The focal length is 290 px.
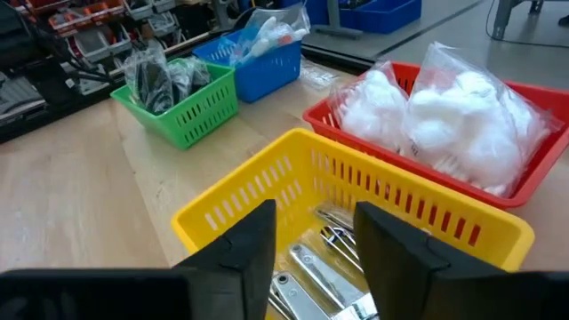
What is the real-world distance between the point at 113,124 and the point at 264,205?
442 mm

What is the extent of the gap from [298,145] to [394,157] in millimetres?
72

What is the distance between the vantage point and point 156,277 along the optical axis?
0.112 ft

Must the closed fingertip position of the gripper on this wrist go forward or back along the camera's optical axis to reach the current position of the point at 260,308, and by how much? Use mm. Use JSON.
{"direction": "back", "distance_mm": 34}

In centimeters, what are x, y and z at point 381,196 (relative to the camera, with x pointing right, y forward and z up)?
(6.0, 18.0, -2.2)

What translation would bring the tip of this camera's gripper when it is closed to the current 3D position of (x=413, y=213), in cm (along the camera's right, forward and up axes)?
(6.4, 5.7, -1.2)

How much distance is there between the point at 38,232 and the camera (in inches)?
11.32

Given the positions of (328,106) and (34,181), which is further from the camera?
(34,181)

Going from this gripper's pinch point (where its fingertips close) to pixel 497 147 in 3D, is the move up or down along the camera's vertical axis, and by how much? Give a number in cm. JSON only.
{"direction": "up", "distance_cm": 2.6}

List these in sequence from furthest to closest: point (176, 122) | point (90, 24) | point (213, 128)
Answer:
point (90, 24) → point (213, 128) → point (176, 122)

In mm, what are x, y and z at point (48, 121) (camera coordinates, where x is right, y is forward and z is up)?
(-421, 503, 71)

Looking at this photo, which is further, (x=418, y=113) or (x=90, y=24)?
(x=90, y=24)

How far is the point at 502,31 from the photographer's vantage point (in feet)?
7.07

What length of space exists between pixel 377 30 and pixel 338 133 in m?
2.92

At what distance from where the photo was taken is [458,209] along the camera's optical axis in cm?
14.4

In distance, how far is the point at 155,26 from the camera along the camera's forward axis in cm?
188.7

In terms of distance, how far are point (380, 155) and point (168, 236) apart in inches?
7.40

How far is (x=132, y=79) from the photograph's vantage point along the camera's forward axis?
1.152 feet

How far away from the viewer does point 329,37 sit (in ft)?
9.75

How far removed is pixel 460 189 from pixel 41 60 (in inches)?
24.35

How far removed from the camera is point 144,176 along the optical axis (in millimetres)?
320

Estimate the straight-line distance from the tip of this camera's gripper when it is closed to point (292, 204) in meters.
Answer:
0.12

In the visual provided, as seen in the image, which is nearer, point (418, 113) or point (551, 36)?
point (418, 113)

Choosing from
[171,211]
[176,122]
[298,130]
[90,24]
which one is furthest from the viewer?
[90,24]

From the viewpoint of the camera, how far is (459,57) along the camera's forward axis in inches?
7.91

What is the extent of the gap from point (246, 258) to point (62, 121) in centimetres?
59.3

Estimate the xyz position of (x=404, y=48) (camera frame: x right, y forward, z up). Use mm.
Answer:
(1001, 2392, 949)
